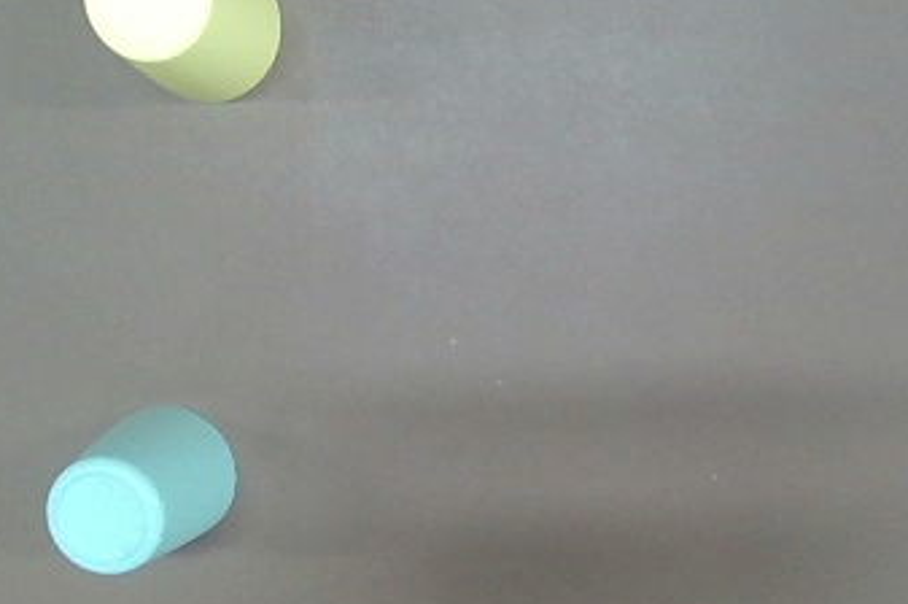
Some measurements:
**Moving your eyes upward from the bottom of the picture, which do you hit first: the yellow cup at (173, 6) or the light blue cup at (157, 481)? Return JSON.**
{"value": "the light blue cup"}

**Scanning this photo from top to bottom, which of the yellow cup at (173, 6) or the light blue cup at (157, 481) do you reach last? Return JSON.**
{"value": "the light blue cup"}

